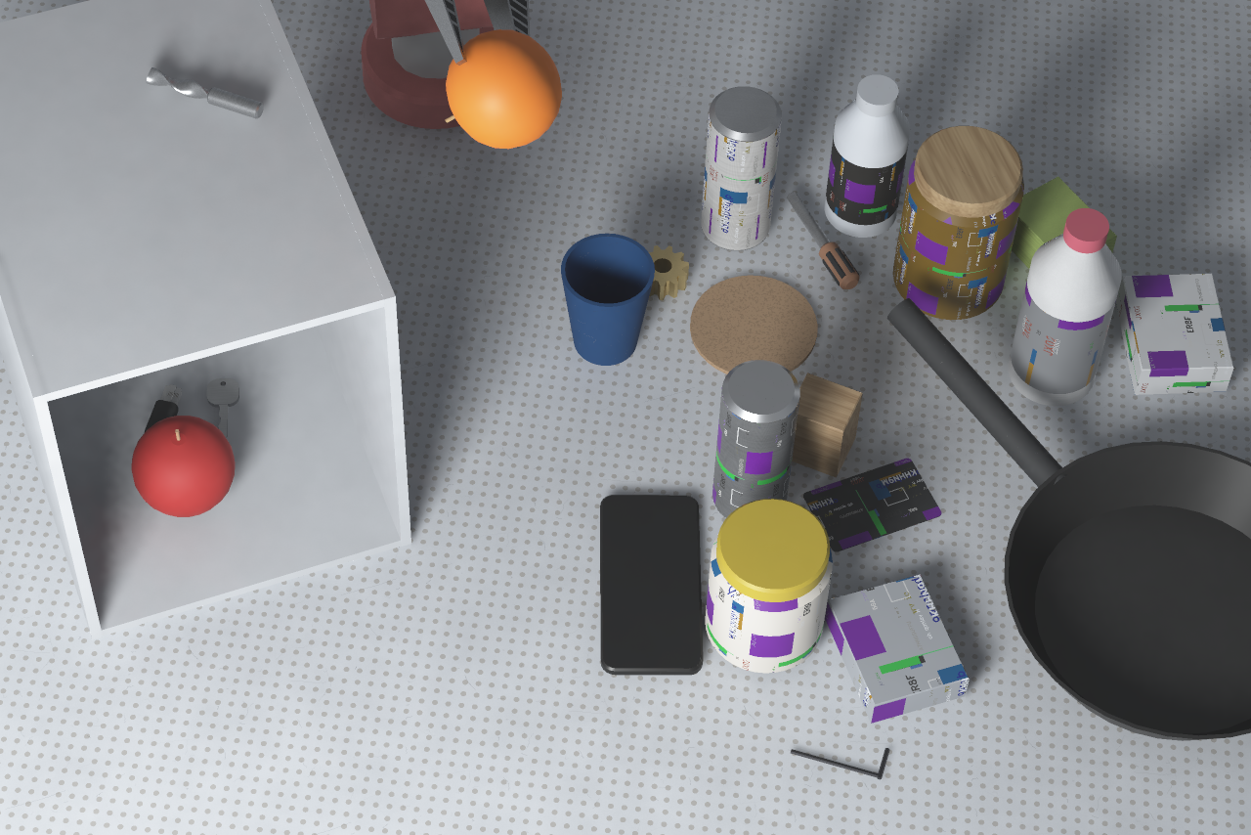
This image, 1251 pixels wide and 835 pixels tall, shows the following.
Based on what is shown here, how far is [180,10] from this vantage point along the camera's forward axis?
191.0 centimetres

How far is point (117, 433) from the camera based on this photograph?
6.697 ft

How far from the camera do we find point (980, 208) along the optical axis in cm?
202.3

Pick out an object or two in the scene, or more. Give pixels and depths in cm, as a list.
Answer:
- gear [668, 273]: 212.7 cm
- card [872, 505]: 203.0 cm

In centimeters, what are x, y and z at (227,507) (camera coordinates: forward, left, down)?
(200.6, 28.1, 6.4)

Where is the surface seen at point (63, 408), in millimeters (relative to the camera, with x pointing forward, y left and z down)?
(2053, 405, -7)

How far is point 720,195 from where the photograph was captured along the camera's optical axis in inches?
83.13

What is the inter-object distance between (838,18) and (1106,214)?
283 millimetres

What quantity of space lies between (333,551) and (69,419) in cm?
22.4

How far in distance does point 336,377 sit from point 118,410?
0.519 feet

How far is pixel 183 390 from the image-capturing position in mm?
2065

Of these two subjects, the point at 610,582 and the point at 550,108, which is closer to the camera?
the point at 550,108

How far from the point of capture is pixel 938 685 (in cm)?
191.7

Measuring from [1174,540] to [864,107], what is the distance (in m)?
0.384

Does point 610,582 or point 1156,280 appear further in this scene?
point 1156,280

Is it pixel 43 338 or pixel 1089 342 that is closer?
pixel 43 338

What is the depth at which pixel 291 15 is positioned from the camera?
7.523ft

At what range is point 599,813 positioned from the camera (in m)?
1.883
